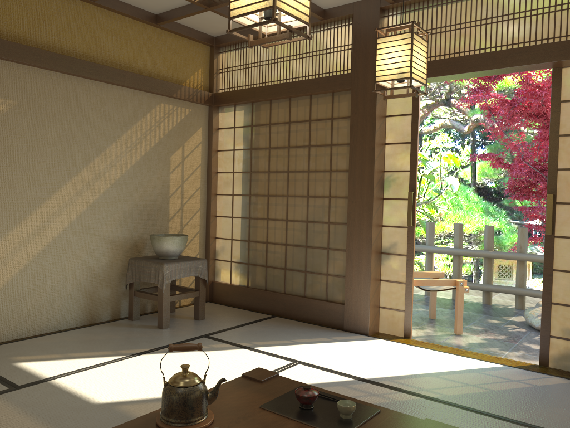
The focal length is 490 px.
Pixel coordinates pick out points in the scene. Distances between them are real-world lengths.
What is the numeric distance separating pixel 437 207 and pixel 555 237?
6.43 meters

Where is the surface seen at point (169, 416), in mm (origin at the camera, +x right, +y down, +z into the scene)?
(-427, 746, 1826)

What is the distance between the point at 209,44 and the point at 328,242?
2.61 metres

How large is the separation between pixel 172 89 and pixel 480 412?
404 centimetres

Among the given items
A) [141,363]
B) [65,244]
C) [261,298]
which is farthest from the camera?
[261,298]

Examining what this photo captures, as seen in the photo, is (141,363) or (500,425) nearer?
(500,425)

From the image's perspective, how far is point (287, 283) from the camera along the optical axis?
5071 millimetres

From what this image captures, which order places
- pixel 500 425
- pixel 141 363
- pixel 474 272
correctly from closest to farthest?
pixel 500 425
pixel 141 363
pixel 474 272

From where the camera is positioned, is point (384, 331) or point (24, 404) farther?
point (384, 331)

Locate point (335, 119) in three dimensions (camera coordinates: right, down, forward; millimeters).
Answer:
(485, -899, 4702)

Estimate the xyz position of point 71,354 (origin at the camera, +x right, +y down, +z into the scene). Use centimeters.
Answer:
(-158, 104, 366)

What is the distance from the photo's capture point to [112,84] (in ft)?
15.2

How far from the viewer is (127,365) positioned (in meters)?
3.46

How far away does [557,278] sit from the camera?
368 cm

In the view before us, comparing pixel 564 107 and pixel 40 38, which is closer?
pixel 564 107

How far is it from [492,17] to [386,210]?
1778 mm

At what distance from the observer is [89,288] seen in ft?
14.9

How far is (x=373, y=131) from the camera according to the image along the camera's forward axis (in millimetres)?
4364

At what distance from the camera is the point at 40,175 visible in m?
4.14

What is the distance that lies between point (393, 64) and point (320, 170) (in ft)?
7.13

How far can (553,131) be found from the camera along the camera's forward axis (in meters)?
3.67

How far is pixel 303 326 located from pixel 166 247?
1.48 metres

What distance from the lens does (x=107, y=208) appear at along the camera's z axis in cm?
465
